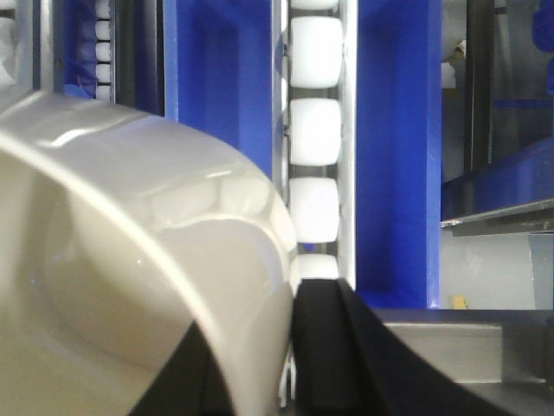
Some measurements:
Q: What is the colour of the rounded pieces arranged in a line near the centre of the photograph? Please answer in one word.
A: White
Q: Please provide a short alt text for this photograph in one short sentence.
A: A pale, curved object appears in front of blue containers and a row of white rounded pieces.
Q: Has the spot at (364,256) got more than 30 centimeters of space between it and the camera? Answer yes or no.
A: Yes
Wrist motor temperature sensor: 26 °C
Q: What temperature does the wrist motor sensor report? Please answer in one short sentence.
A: The wrist motor sensor reports a temperature of 26 °C.
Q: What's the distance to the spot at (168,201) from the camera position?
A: 8.2 centimeters
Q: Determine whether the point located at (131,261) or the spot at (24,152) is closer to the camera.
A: The spot at (24,152)
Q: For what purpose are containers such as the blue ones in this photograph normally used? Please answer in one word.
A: Storage
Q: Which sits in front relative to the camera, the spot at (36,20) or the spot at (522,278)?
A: The spot at (36,20)
